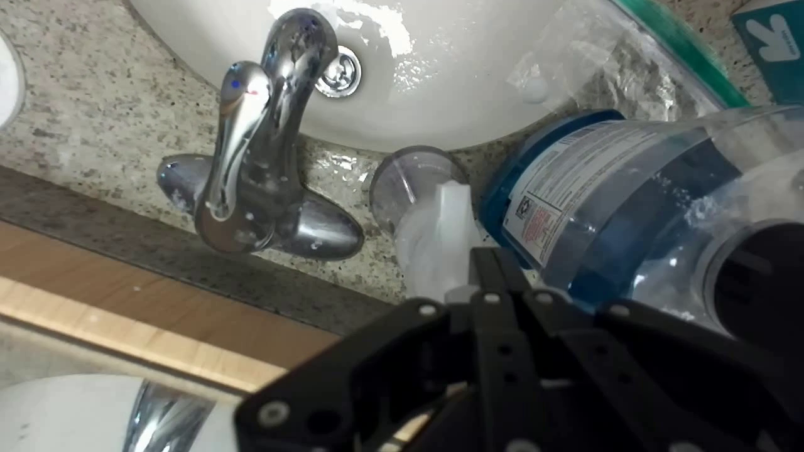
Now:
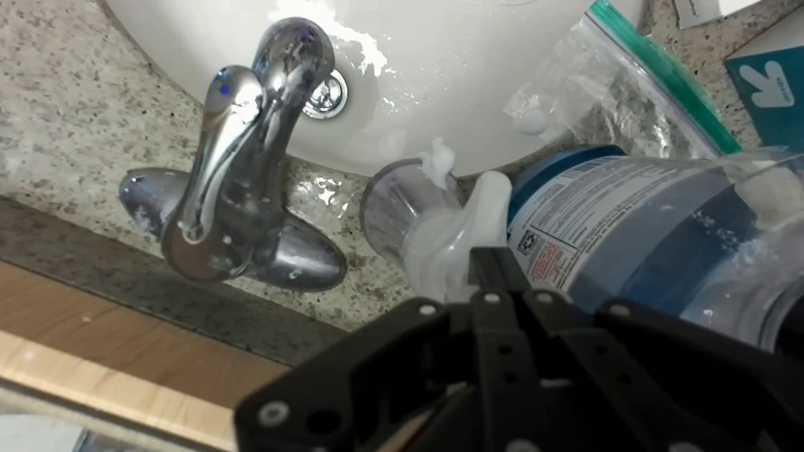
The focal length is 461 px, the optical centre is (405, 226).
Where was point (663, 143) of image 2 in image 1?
[668, 104]
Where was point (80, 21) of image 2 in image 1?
[110, 23]
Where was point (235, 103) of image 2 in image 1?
[248, 92]
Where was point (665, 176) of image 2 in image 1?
[645, 140]
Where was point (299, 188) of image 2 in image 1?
[315, 166]
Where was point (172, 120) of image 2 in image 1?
[198, 109]
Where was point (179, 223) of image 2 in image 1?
[207, 203]
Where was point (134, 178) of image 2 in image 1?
[169, 164]
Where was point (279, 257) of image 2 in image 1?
[301, 230]
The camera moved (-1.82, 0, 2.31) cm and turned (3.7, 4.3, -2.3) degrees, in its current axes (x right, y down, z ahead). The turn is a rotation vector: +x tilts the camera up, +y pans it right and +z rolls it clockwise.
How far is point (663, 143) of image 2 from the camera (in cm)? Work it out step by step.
Match in image 1: (668, 104)
Lens distortion: small
With the camera's turn undone = (668, 104) rotated by (-3.7, -4.3, 2.3) degrees = (625, 149)
Disparity in x = 625 - 663 = -38 px
Pixels from centre = 625 - 405 = 220 px
Depth = (focal length * move right - pixels from centre * move ahead) / disparity = (461 * (-1.82) - 220 * 2.31) / (-38) = (-839.02 - 508.2) / (-38) = -1347.22 / (-38) = 35.5 cm
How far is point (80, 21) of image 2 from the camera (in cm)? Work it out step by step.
Match in image 1: (110, 23)
Lens distortion: small
With the camera's turn undone = (110, 23) rotated by (-3.7, -4.3, 2.3) degrees = (76, 36)
Disparity in y = 36 - 21 = 15 px
Pixels from centre = 36 - 226 = -190 px
Depth = (focal length * move down - pixels from centre * move ahead) / disparity = (461 * 0 - (-190) * 2.31) / 15 = (0 - (-438.9)) / 15 = 438.9 / 15 = 29.3 cm
